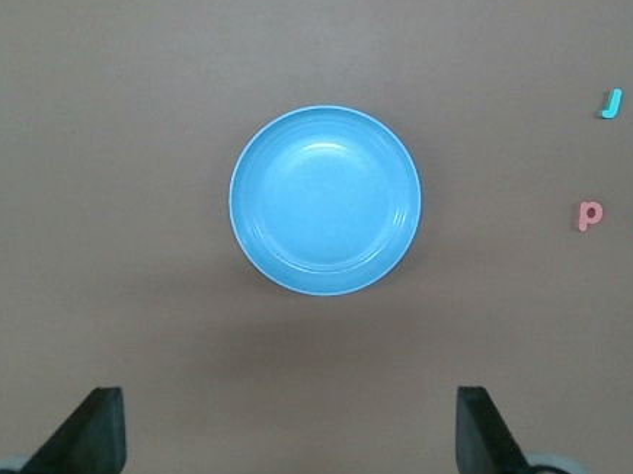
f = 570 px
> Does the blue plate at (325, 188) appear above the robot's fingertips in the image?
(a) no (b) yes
(b) yes
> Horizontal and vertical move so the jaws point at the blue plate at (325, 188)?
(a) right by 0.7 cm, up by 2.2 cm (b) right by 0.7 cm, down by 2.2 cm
(a) right by 0.7 cm, up by 2.2 cm
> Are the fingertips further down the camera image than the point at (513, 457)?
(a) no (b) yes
(a) no
